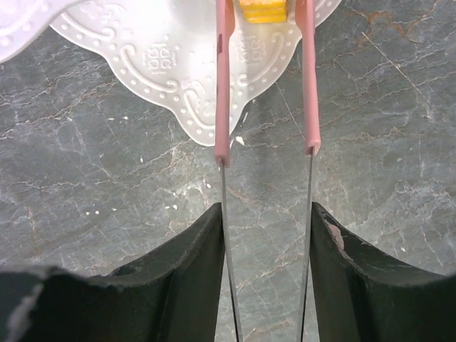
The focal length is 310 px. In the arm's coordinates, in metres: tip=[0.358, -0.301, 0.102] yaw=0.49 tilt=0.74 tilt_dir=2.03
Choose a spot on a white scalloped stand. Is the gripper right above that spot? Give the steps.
White scalloped stand: at (151, 35)
Going straight down, the gripper lands at: (264, 180)
Offset right in the image ≈ -0.075 m
Offset up in the image ≈ 0.101 m
Image right, in the arm's axes = (cos(yaw), sin(yaw)) = (cos(0.49), sin(0.49)) = (0.882, 0.471)
Image up, in the arm's axes = (-sin(yaw), cos(yaw)) = (-0.471, 0.882)
Move = offset right × image right + offset up × image up = -0.075 × (0.882, 0.471) + 0.101 × (-0.471, 0.882) = (-0.114, 0.054) m
Target = tip + move = (0.358, -0.301) + (-0.114, 0.054) = (0.244, -0.247) m
Distance to move = √((-0.114)² + 0.054²) = 0.126 m
Lined up (within 0.02 m)? 0.126 ≥ 0.02, so no
